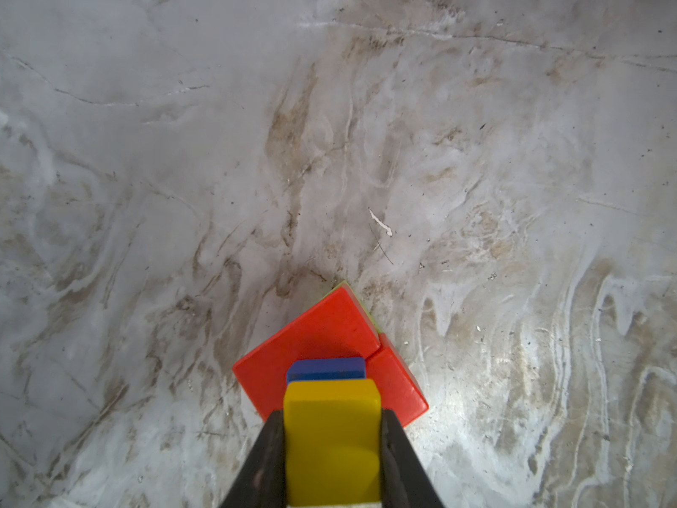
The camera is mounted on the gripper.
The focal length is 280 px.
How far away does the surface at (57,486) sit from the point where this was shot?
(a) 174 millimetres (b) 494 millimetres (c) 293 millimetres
a
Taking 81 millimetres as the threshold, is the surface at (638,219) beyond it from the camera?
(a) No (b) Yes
b
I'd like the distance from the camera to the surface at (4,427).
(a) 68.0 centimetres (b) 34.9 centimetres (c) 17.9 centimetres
c
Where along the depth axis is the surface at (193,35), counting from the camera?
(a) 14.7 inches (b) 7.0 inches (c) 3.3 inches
b
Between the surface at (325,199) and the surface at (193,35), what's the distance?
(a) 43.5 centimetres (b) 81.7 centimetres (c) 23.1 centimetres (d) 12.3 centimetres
d
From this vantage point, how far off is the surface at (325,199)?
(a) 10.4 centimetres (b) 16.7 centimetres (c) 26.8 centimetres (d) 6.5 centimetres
b
